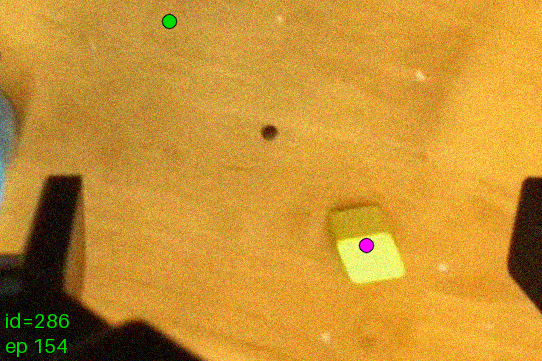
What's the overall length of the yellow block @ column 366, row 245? 4.5 centimetres
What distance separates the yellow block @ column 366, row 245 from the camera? 44.3 centimetres
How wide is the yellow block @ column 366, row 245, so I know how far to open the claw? 3.2 centimetres
